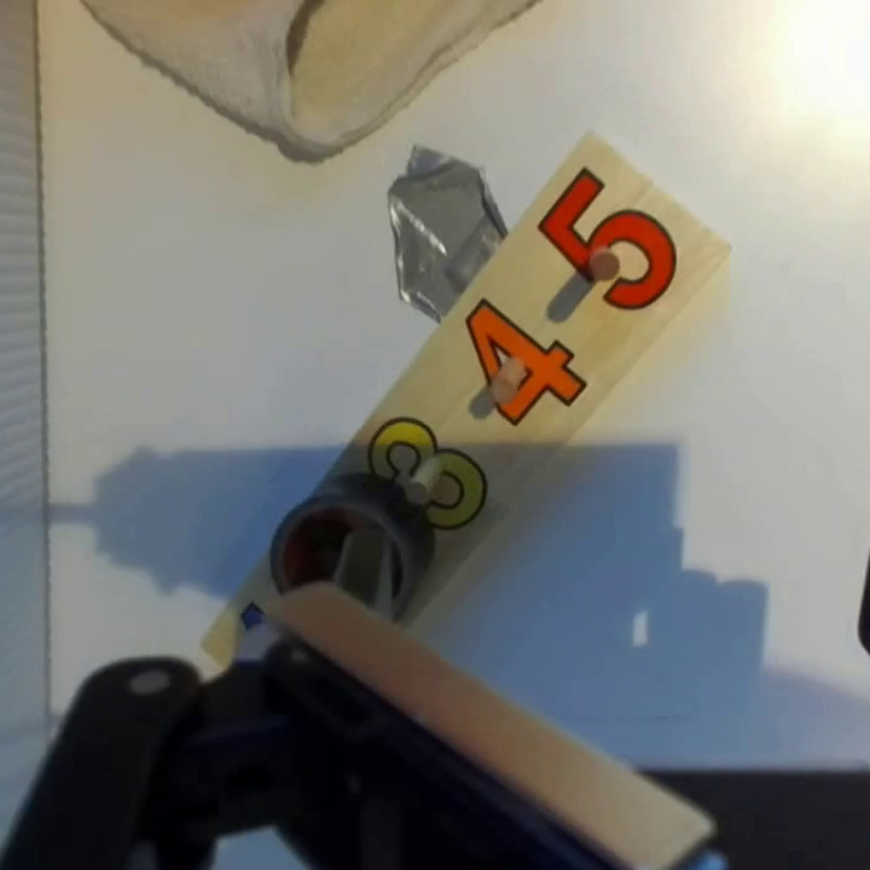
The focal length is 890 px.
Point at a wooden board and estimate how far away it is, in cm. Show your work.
Location: (596, 209)
Edge pixels: (438, 327), (571, 436)
Size in the image = sqrt((571 - 438)^2 + (436 - 327)^2) = 172 px
Actual size ≈ 5.3 cm
Depth = focal length * actual size / size in the image = 890 * 5.3 / 172 = 27.4 cm
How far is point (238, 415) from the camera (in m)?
0.299
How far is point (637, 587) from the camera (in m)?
0.290
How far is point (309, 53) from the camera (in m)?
0.270
